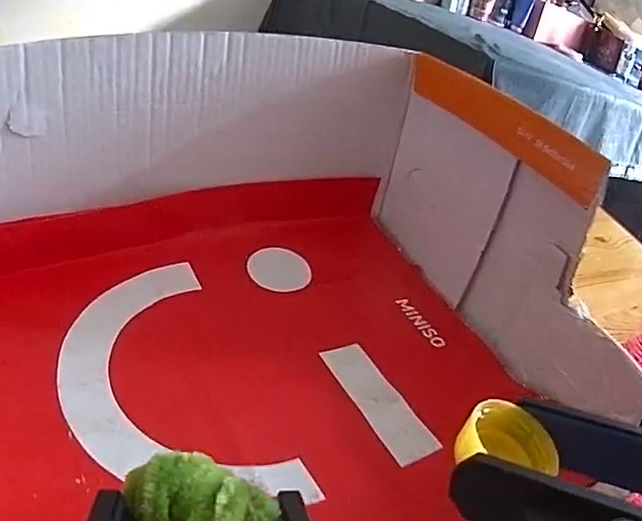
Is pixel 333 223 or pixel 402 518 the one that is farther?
pixel 333 223

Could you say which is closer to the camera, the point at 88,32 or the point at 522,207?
the point at 522,207

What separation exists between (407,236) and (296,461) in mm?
160

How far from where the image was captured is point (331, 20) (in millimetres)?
1115

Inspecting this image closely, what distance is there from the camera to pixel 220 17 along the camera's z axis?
4.093ft

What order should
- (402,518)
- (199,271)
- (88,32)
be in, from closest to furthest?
1. (402,518)
2. (199,271)
3. (88,32)

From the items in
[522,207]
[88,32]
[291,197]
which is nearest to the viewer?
[522,207]

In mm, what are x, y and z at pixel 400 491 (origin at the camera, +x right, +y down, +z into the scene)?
(33, 85, 197)

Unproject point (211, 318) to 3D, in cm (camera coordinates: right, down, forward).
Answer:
(-5.0, 2.6, 25.2)

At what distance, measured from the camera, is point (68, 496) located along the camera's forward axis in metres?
0.16

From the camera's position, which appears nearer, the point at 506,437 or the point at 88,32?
the point at 506,437

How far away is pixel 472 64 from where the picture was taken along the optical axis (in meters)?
0.83

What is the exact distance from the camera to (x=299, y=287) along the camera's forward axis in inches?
11.16

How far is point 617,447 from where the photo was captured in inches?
5.55

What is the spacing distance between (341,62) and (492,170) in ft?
0.31

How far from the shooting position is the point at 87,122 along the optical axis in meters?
0.24

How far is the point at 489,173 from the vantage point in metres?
0.26

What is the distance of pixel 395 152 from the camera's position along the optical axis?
328 mm

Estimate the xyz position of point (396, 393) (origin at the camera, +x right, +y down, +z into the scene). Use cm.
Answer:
(3.4, 5.7, 23.8)

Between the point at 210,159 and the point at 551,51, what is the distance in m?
1.27

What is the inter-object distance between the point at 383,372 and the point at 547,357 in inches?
3.02

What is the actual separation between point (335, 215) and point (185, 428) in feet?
0.58

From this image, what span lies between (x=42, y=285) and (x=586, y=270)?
1.260ft
